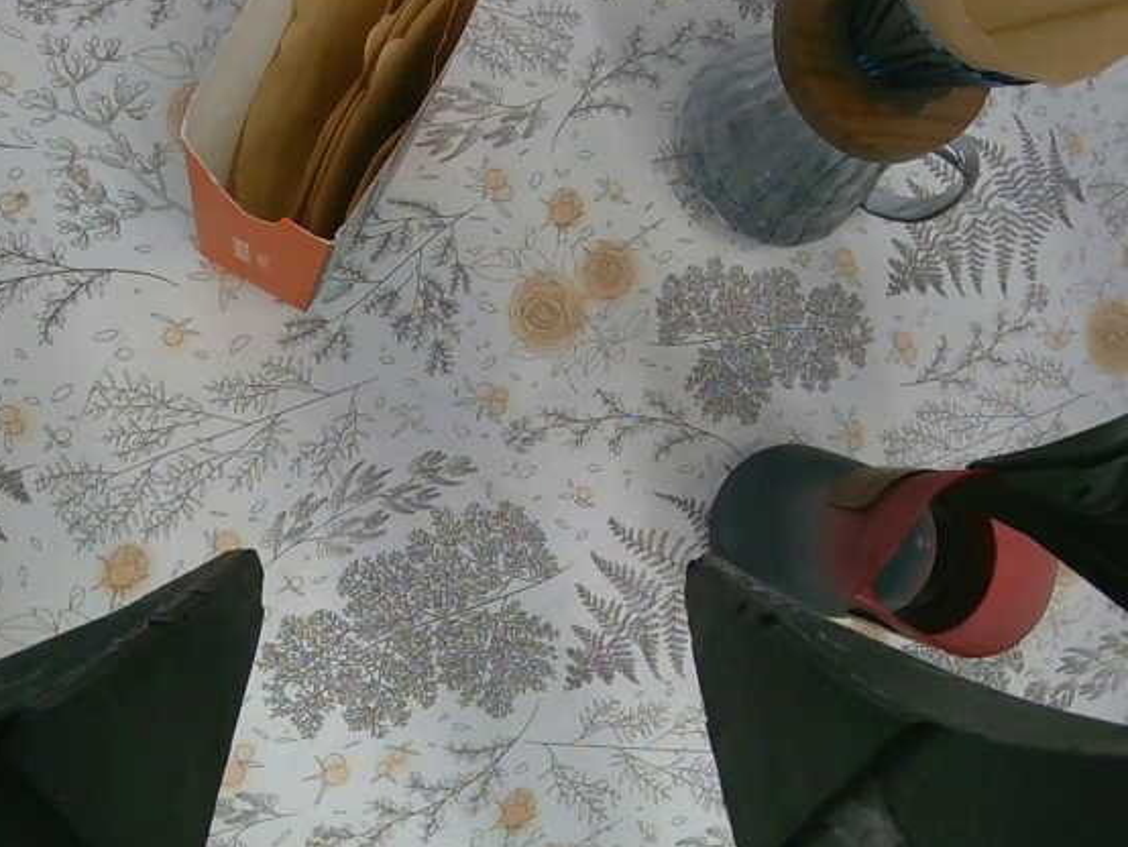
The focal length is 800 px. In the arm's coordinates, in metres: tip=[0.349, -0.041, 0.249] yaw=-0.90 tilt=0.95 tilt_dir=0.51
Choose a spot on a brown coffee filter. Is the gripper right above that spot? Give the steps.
Brown coffee filter: pixel (1053, 29)
Where the gripper would land: (364, 540)
Error right in the picture ≈ 0.233 m
Error up in the picture ≈ 0.191 m
Picture right, in the arm's axes = (cos(yaw), sin(yaw)) = (cos(-0.90), sin(-0.90)) = (0.622, -0.783)
Picture up, in the arm's axes = (-sin(yaw), cos(yaw)) = (0.783, 0.622)
Move = error right × picture right + error up × picture up = 0.233 × (0.622, -0.783) + 0.191 × (0.783, 0.622) = (0.294, -0.064) m
Goal = tip + move = (0.349, -0.041) + (0.294, -0.064) = (0.643, -0.105) m
Distance to move = √(0.294² + (-0.064)²) = 0.301 m
Lined up (within 0.02 m)? 0.301 ≥ 0.02, so no
